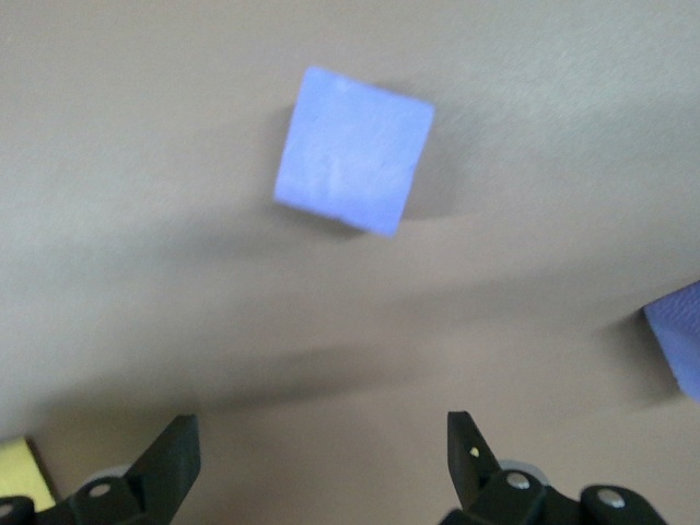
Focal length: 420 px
pointing at the yellow block located at column 20, row 475: required horizontal and vertical move
Use m. Tell me briefly.

Adjust 0.231 m to the left and 0.111 m down.

What is the depth gap between the gripper fingertips and the yellow block located at column 20, row 475, along the approach direction only? Use m. Tell me briefly.

That'd be 0.135 m.

